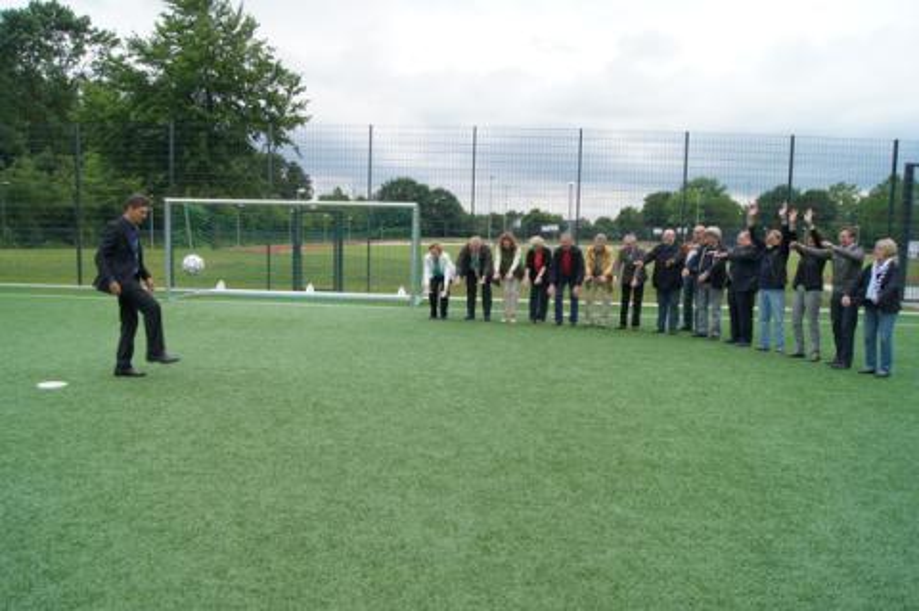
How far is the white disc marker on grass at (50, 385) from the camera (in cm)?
704.3
